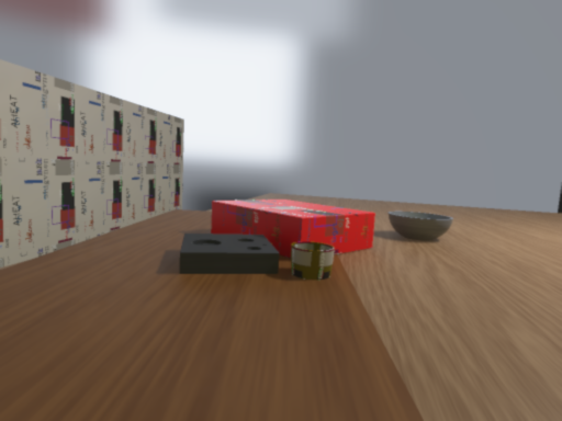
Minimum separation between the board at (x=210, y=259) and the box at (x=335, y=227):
0.4cm
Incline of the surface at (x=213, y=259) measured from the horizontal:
90 deg
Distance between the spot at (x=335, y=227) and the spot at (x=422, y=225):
17.6cm
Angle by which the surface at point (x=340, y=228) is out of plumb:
0 deg
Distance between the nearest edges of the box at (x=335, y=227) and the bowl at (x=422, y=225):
9.1cm
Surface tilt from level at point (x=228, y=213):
90 deg
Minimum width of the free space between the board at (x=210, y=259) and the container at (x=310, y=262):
1.1cm
